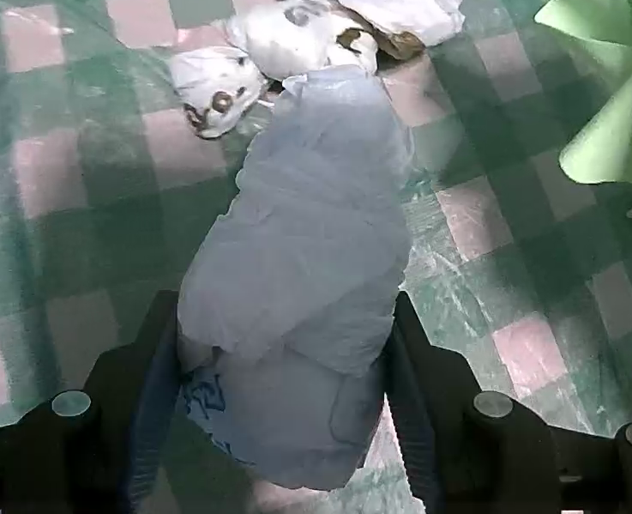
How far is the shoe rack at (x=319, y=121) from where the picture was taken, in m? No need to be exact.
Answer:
no shoe rack in this image
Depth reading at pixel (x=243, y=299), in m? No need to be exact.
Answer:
0.10 m
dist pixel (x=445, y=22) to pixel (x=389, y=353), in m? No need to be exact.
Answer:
0.15 m
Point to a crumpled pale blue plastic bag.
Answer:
(x=308, y=242)
